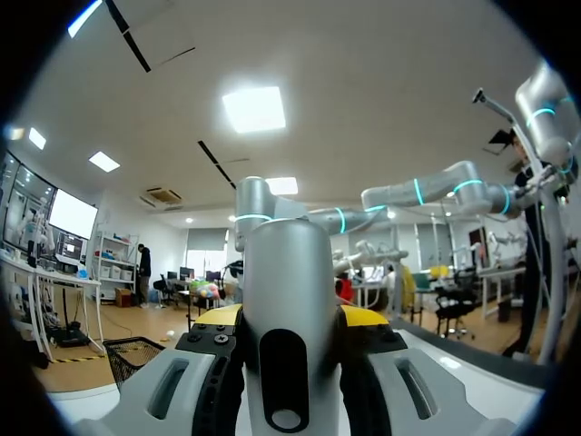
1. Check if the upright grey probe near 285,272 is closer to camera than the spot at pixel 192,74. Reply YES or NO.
YES
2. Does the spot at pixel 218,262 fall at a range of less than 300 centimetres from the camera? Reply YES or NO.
NO
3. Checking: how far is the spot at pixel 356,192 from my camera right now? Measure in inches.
It's about 147.8 inches away.
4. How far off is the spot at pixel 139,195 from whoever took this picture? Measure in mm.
Around 3375 millimetres.
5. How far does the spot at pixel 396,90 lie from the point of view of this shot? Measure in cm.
143.4 centimetres, roughly.
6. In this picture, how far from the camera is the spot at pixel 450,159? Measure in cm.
Estimated at 235.4 centimetres.
